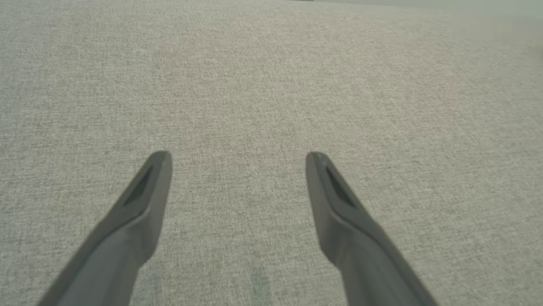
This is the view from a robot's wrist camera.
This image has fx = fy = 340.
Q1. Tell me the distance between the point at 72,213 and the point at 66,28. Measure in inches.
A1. Roughly 6.5 inches.

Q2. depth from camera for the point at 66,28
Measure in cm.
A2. The camera is 23.4 centimetres from the point at 66,28.

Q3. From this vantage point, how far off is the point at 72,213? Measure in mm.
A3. Around 145 millimetres.

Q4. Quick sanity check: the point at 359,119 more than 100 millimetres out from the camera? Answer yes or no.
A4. yes

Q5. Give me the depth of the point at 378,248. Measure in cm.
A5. Its depth is about 8.0 centimetres.

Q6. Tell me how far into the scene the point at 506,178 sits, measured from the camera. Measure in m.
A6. The camera is 0.232 metres from the point at 506,178.

